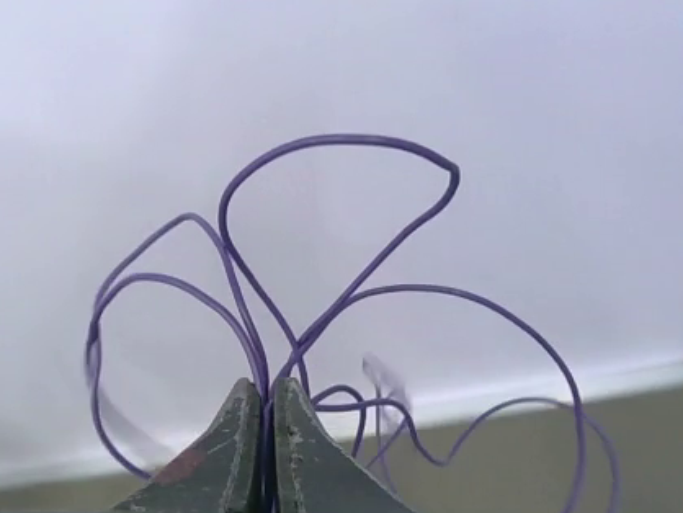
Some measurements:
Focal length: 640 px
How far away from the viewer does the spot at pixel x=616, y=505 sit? 60.5cm
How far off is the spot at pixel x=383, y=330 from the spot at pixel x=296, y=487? 57.2cm
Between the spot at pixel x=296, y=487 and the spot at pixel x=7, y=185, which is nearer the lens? the spot at pixel x=296, y=487
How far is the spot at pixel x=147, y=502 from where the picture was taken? 7.7cm
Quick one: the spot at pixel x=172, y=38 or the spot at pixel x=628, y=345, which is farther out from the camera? the spot at pixel x=628, y=345
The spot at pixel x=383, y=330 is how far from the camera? 65.2cm
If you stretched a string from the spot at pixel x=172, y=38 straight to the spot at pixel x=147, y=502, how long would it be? 41.0cm
